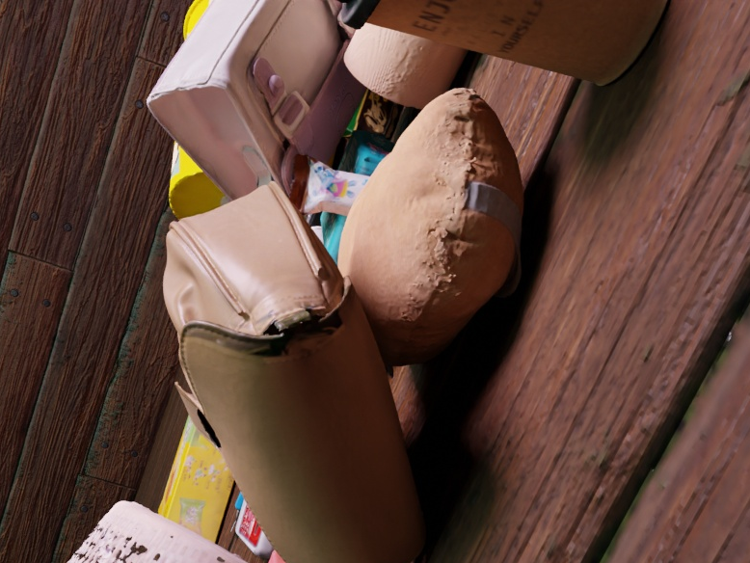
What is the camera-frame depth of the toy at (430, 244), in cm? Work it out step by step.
Opposite edges: (430, 101), (430, 359)
True size parallel to the image plane ≈ 15.1 cm
Apparent size = 359 - 101 = 258 px
Focal length ≈ 880 px
Distance from the camera = focal length × true size / apparent size = 880 × 15.1 / 258 = 51.5 cm
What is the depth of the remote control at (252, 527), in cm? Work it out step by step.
Opposite edges: (238, 497), (271, 554)
True size parallel to the image plane ≈ 6.1 cm
Apparent size = √((271 - 238)² + (554 - 497)²) = 66 px
Distance from the camera = focal length × true size / apparent size = 880 × 6.1 / 66 = 81.3 cm
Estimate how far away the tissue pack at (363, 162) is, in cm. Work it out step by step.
Opposite edges: (384, 136), (328, 253)
True size parallel to the image plane ≈ 10.6 cm
Apparent size = √((384 - 328)² + (253 - 136)²) = 130 px
Distance from the camera = focal length × true size / apparent size = 880 × 10.6 / 130 = 71.8 cm
